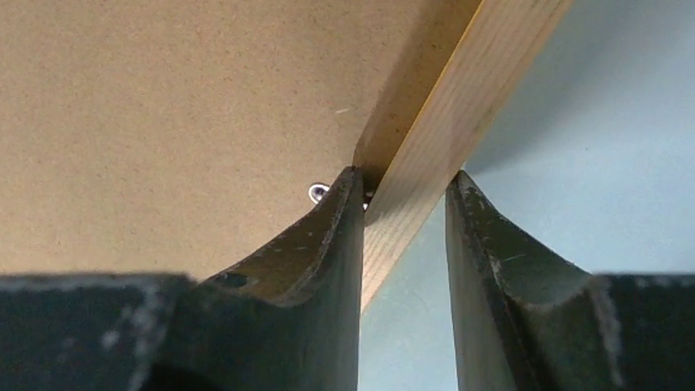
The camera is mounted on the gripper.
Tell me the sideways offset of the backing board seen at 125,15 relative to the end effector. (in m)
left by 0.079

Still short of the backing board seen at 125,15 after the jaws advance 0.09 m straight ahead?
Nope

